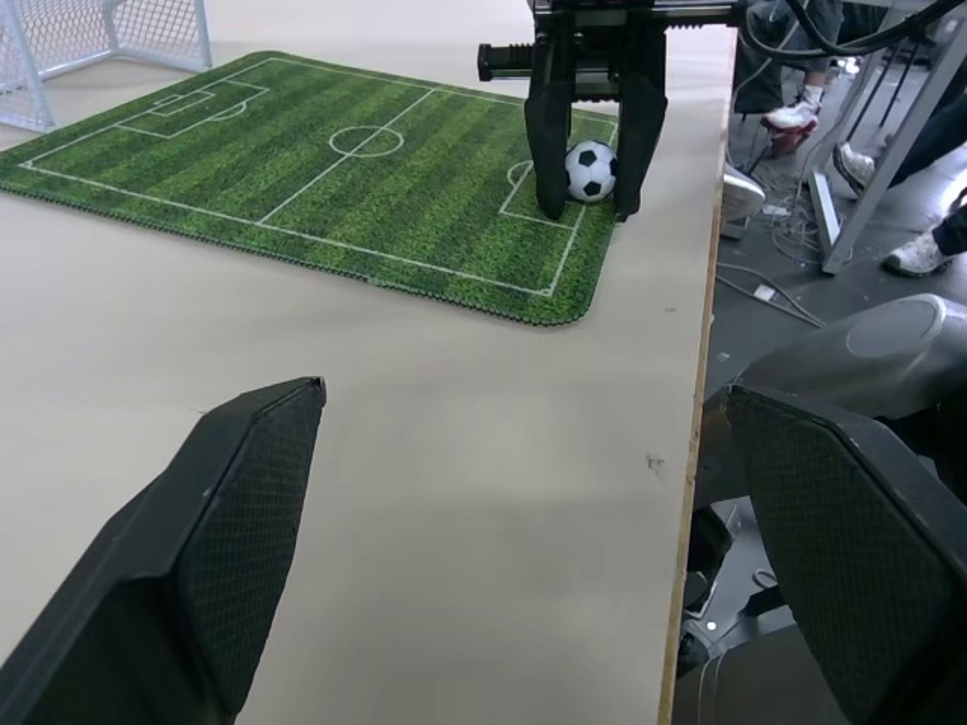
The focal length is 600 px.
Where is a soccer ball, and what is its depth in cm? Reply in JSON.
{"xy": [593, 165], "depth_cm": 23.6}
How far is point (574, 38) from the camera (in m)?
0.22
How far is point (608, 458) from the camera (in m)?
0.15
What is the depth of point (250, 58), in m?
0.35
